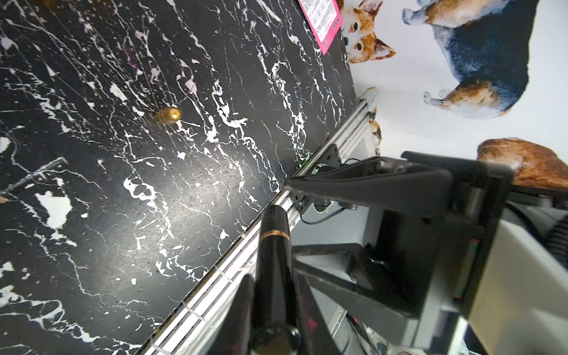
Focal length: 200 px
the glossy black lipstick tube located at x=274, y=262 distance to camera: 0.10 meters
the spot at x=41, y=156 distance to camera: 0.21 meters
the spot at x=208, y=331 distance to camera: 0.38 meters
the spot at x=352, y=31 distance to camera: 0.54 meters
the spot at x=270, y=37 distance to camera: 0.37 meters
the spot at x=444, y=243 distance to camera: 0.10 meters
